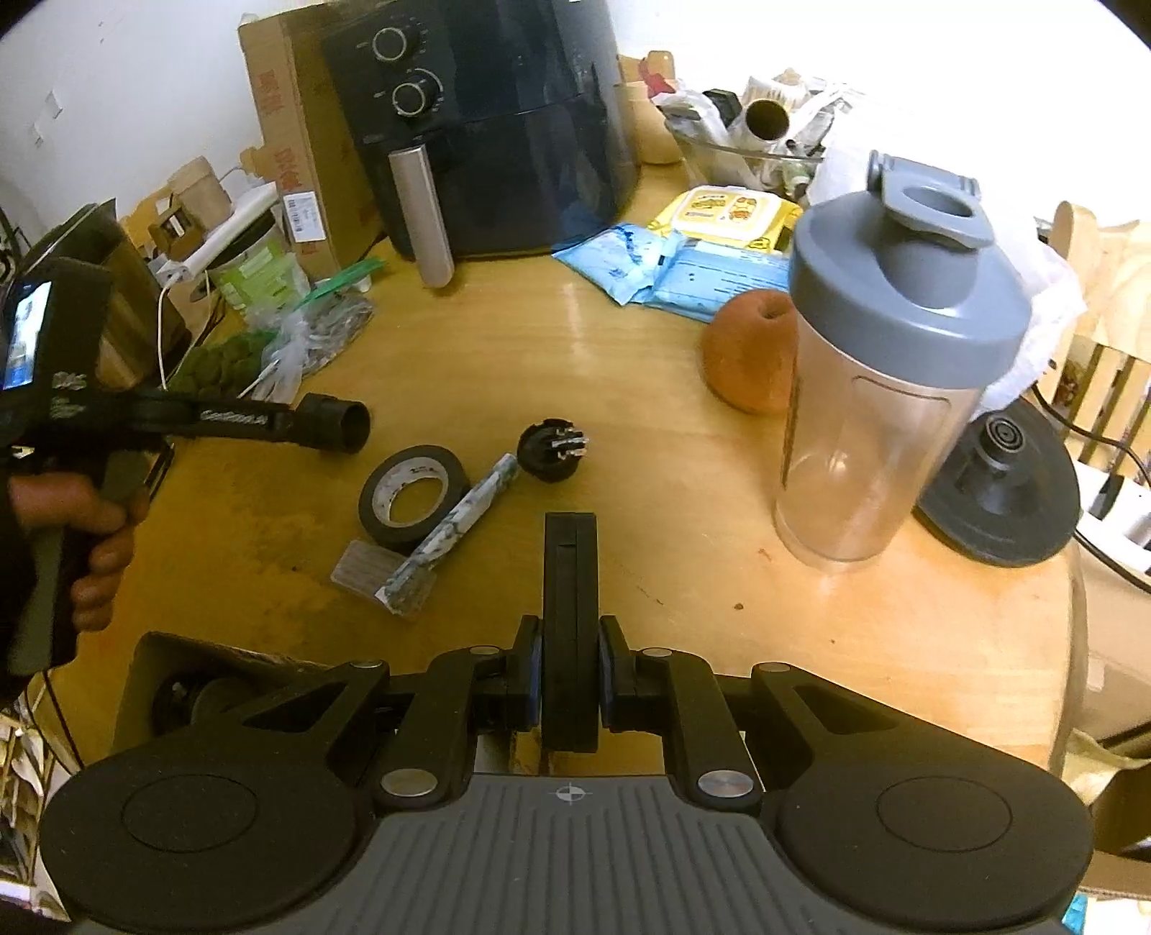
Suppose the marbled stick seen at (452, 529) doesn't move. Would the flat black block seen at (569, 576) have to travel farther from the camera or closer to the camera to reach it?

farther

At a 31 millimetres opening, is the flat black block seen at (569, 576) narrow enough for the gripper fingers? (Y/N)

Y

If the robot picked up the flat black block seen at (569, 576) and set it down at the small black plug seen at (549, 448), would the object move farther from the camera or closer to the camera?

farther

